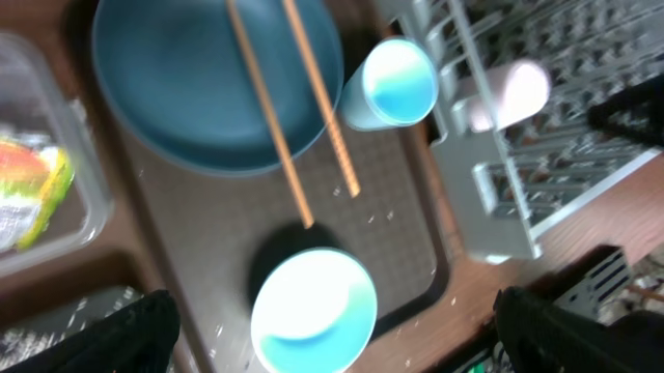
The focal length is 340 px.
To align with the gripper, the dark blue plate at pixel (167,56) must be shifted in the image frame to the right.
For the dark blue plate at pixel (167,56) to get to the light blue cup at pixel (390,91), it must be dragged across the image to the right.
